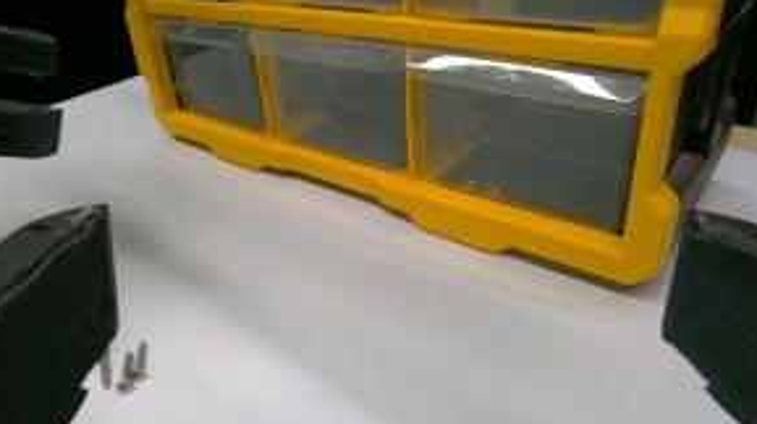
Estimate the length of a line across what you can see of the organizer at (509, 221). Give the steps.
Actual size ≈ 40.2 cm
Opposite edges: (145, 77), (732, 77)
Size in pixels = 732 - 145 = 587 px
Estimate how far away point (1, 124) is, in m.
0.245
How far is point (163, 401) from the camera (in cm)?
24.1
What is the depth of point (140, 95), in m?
0.618
